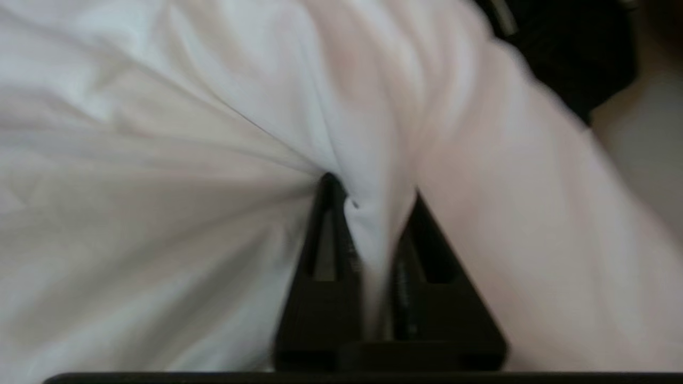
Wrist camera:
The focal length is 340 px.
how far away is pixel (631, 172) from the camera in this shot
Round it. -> 0.53 m
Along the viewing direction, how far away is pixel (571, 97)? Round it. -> 0.50 m
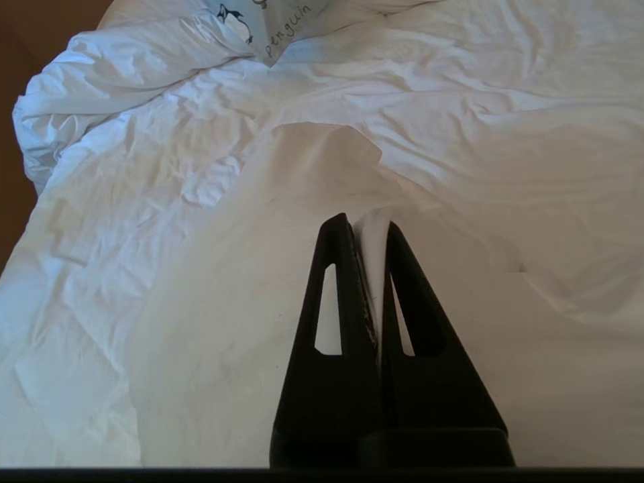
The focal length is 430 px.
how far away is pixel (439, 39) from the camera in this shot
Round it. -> 0.87 m
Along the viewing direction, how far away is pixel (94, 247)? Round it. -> 0.78 m
